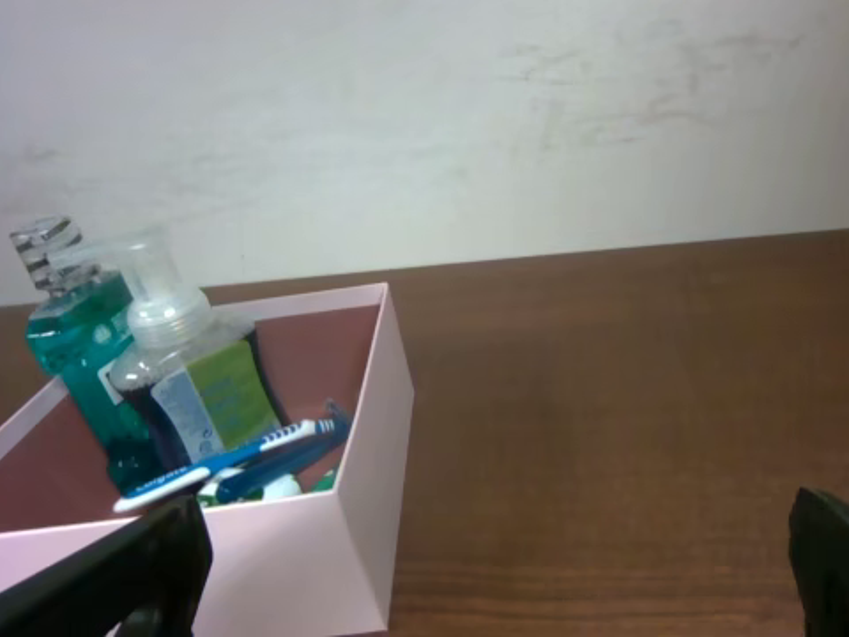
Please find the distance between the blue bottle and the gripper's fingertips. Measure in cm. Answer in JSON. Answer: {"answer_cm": 31.6}
